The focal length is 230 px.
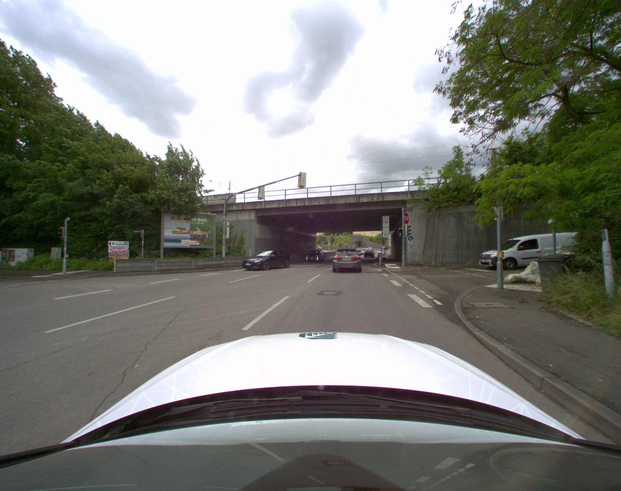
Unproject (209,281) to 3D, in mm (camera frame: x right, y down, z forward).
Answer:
(-4827, 1684, 10683)

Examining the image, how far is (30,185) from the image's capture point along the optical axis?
56.9 feet

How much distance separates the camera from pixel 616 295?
4.47 m

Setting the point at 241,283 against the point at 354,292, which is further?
the point at 241,283

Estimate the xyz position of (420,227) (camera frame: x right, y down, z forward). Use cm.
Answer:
(895, -139, 1966)

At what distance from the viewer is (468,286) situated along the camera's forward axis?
27.6ft

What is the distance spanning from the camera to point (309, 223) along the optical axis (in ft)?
102

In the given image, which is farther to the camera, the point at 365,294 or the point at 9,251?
the point at 9,251

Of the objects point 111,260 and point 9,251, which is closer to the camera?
point 111,260

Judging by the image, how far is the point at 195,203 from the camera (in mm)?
19081

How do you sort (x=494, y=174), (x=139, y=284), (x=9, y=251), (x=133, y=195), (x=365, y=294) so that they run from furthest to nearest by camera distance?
(x=9, y=251), (x=133, y=195), (x=139, y=284), (x=365, y=294), (x=494, y=174)

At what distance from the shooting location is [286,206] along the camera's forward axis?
2260 cm

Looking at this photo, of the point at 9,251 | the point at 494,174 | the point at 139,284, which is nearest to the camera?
the point at 494,174

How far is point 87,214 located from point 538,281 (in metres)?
24.5

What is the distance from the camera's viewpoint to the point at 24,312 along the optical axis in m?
5.54

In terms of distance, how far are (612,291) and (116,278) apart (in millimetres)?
18429

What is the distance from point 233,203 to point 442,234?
23.2m

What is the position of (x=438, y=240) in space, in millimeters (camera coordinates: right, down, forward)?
(9251, -240, 17355)

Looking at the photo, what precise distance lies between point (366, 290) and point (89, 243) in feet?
71.7

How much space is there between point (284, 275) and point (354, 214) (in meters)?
13.7

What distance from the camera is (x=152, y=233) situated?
18.1 meters

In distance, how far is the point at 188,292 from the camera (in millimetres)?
7964

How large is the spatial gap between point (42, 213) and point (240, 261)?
15.8 meters
